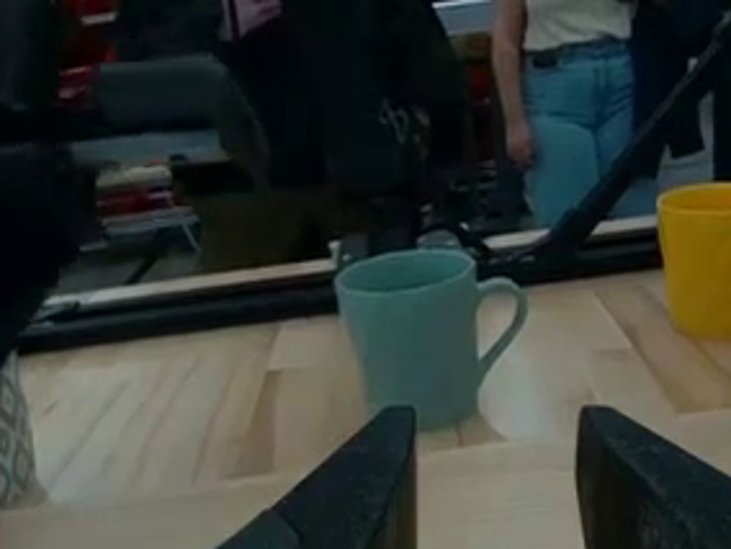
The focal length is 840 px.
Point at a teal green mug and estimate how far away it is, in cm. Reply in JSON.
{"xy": [410, 295], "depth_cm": 50.2}
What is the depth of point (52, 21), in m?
0.243
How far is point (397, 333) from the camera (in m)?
0.515
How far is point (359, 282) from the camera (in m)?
0.563
